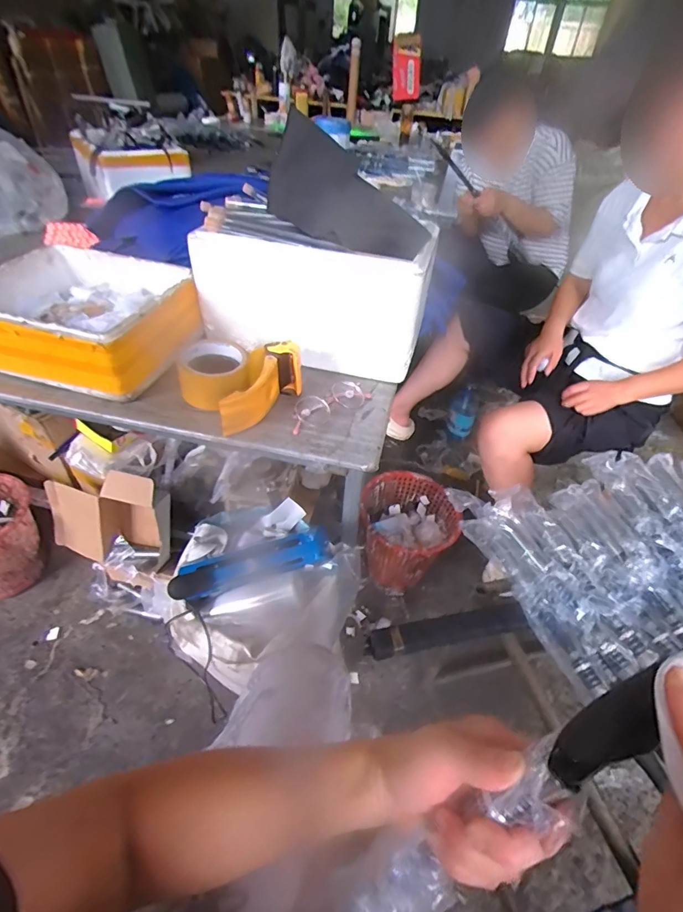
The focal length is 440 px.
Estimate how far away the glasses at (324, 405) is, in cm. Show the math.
Edges: (292, 428), (372, 395)
Real span ≈ 12.2 cm
Apparent span = √((372 − 292)² + (428 − 395)²) = 87 px
Depth = focal length × real span / apparent span = 440 × 12.2 / 87 = 61.7 cm
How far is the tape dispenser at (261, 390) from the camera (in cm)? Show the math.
Edges: (218, 412), (300, 357)
Real span ≈ 13.6 cm
Apparent span = √((300 − 218)² + (412 − 357)²) = 99 px
Depth = focal length × real span / apparent span = 440 × 13.6 / 99 = 60.4 cm
